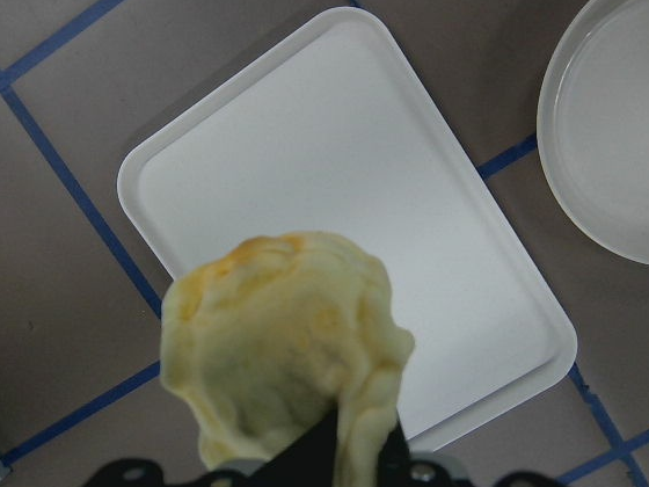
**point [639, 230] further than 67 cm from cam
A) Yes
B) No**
B

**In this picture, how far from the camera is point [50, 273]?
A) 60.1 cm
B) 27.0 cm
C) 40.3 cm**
C

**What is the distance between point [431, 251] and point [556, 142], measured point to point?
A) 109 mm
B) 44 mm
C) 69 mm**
A

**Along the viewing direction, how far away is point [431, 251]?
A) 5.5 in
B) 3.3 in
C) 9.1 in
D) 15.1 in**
D

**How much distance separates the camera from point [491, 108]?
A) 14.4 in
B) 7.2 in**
A

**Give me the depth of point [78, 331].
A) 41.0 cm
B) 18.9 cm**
A

